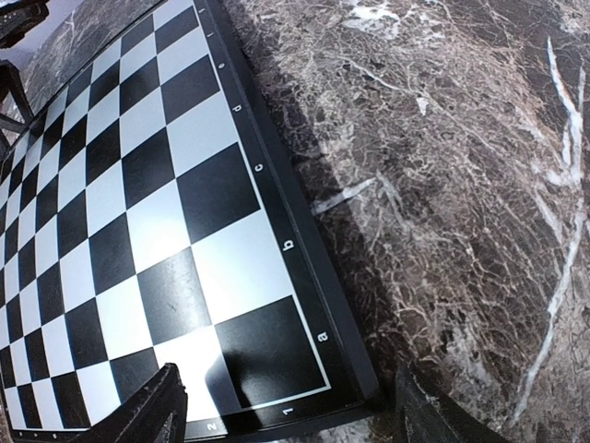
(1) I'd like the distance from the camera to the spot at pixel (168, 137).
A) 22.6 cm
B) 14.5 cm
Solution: B
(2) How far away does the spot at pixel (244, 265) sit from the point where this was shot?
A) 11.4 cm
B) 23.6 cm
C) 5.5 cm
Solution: A
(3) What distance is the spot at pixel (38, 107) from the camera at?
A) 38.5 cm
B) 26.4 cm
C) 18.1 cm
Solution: B
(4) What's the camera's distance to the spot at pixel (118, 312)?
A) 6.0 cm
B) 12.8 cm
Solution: B
